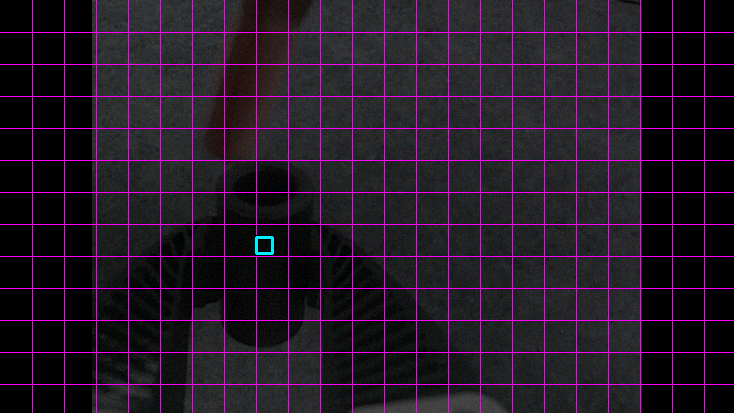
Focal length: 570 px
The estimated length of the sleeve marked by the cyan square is forty millimetres.
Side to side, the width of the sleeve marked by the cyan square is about nineteen millimetres.
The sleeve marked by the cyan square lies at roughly one hundred eight millimetres from the camera.
